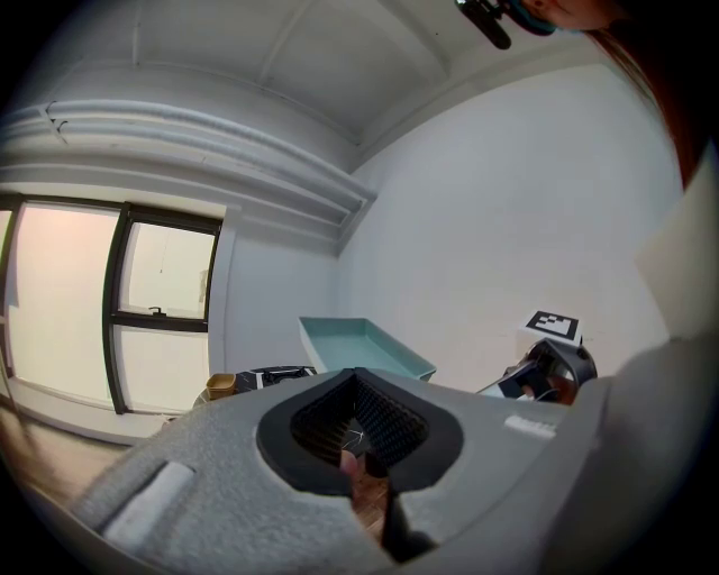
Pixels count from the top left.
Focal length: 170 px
How far apart are pixel 293,326 and pixel 317,167 in real space, point to point?
Answer: 48.4 inches
At what distance from the camera does pixel 293,326 appear?
Answer: 53.5 inches
I need to know which is nearer the camera, pixel 438,281 or pixel 369,216.
Answer: pixel 438,281
how far away is pixel 345,295 from the camera in this shot
Answer: 59.5 inches
I want to know how far pixel 317,167 is from the camera.
Answer: 39.3 inches
